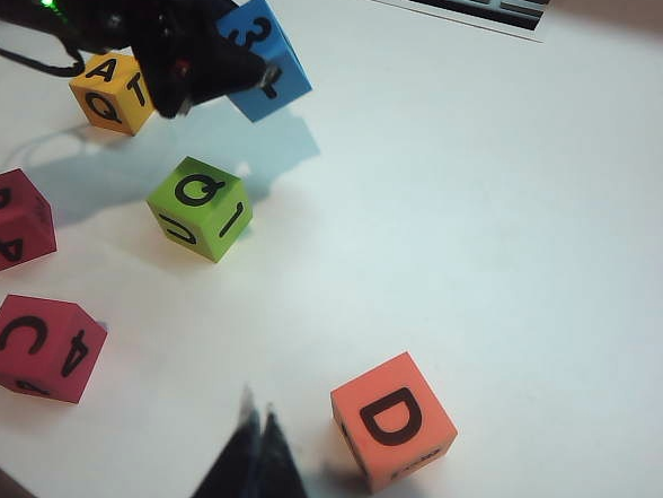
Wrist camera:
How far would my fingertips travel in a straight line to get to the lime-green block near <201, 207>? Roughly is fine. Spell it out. twenty-nine centimetres
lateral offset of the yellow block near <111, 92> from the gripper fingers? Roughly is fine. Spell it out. left by seventeen centimetres
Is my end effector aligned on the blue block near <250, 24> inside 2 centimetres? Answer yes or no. no
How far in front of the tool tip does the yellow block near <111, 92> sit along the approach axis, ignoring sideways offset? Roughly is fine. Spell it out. thirty-eight centimetres
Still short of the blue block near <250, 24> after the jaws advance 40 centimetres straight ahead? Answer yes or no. no
